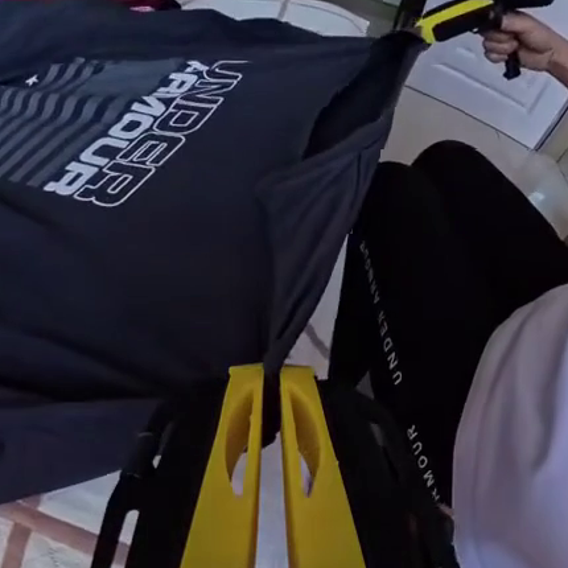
I want to know how far the point at (266,58) is from the camera. A rough figure will do.
45 cm from the camera.
I want to know how far the point at (382,509) is from the camera. A rough figure will do.
7 cm from the camera.
I want to know how far the point at (128,262) is from the camera. A rough figure will do.
24 cm from the camera.
I want to know how far the point at (53,443) is from the camera. A rough figure will do.
16 cm from the camera.
I want to know how far the point at (13,78) is from the camera. A rough figure will do.
39 cm from the camera.
I want to know how far the point at (70,205) is from the camera. A rough figure will do.
27 cm from the camera.
Is the point at (115,159) in excess of 10 cm from the lens? (Y/N)
Y
Straight-line distance, the point at (53,443) to the point at (70,205)? A rough figure will do.
Somewhere around 19 cm.
